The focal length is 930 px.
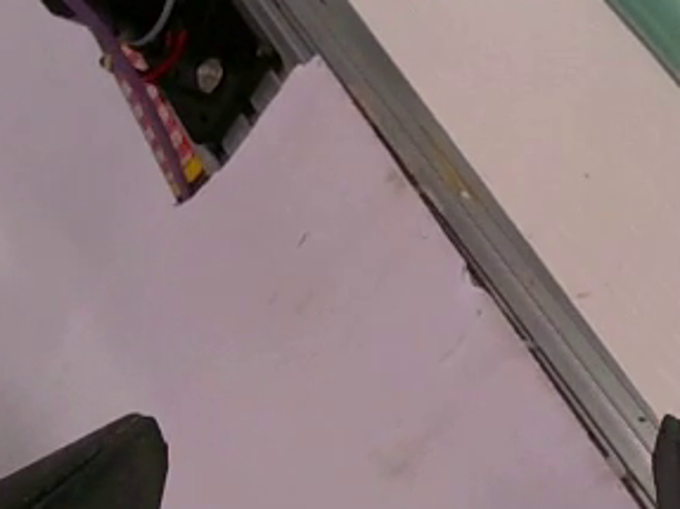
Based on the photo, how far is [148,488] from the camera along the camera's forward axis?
14.2cm

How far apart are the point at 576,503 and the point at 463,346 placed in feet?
0.266

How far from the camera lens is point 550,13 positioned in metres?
0.379

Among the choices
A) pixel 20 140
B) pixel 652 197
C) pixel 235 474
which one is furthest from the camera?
pixel 20 140

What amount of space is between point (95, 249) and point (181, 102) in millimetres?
120

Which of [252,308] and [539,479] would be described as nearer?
[539,479]

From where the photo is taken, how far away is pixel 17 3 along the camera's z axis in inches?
27.98

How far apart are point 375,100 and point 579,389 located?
175 mm

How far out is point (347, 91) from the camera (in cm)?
45.7

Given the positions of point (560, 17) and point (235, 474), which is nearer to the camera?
point (560, 17)

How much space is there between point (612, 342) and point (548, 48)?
0.124 m

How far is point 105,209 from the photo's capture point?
59.5 cm

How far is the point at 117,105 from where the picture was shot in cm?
60.1

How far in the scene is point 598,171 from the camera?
353mm

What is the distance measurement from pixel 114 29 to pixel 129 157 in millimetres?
83

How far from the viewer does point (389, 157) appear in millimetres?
427

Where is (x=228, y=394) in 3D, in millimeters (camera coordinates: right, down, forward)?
(-57, 73, 489)

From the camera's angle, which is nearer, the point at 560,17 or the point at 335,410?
the point at 560,17

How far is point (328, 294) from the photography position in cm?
44.4

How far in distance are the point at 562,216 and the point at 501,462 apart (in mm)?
101

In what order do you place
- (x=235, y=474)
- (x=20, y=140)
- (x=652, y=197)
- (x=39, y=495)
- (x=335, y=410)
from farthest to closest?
(x=20, y=140) → (x=235, y=474) → (x=335, y=410) → (x=652, y=197) → (x=39, y=495)

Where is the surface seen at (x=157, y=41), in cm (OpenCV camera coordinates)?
(-10.0, -11.8, 54.2)

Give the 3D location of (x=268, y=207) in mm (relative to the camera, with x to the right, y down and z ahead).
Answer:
(-35, -23, 483)
